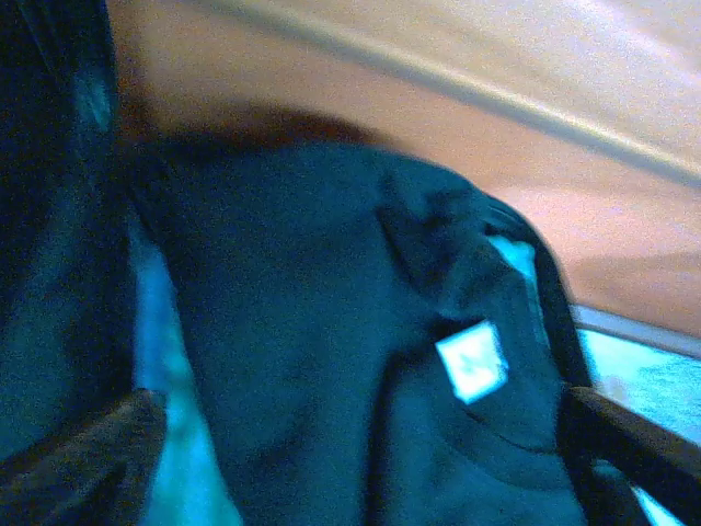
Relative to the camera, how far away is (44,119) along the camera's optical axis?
199mm

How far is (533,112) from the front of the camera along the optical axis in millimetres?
294

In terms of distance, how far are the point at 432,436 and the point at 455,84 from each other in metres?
0.22

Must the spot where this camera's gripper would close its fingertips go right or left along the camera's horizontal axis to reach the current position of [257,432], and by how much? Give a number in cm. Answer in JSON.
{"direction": "left", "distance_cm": 4.5}

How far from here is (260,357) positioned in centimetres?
20.5

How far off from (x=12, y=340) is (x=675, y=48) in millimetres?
376

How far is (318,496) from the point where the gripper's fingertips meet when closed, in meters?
0.12

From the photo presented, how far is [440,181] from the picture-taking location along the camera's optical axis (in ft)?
0.84

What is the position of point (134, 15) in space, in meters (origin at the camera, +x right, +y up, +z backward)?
(-0.134, 0.152, -0.261)

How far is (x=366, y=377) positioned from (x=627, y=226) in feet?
1.00

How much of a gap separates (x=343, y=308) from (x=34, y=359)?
0.14 m

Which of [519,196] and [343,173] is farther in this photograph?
[519,196]

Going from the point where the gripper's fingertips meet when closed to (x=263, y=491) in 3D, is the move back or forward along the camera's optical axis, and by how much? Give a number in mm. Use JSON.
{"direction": "forward", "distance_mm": 93}

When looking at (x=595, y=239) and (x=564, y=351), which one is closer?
(x=564, y=351)

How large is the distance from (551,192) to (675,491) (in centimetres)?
33.3

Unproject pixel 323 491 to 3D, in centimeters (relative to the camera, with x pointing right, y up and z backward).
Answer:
(-1.2, -10.2, -18.8)

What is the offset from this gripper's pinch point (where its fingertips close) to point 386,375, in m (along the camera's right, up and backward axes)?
(0.016, -0.026, -0.126)

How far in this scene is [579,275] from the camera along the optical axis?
17.69 inches

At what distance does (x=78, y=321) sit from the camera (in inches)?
8.29

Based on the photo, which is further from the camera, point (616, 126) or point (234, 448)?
point (616, 126)

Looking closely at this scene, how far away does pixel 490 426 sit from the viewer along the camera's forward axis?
224mm

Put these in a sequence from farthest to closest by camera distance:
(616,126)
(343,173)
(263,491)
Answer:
1. (616,126)
2. (343,173)
3. (263,491)

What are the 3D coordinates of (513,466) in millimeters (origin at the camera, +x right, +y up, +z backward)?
(83, -105, -217)

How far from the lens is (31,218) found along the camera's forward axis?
196 mm

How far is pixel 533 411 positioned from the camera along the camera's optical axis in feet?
0.77

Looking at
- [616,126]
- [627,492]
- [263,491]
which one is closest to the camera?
[627,492]

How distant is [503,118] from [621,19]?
8.5 centimetres
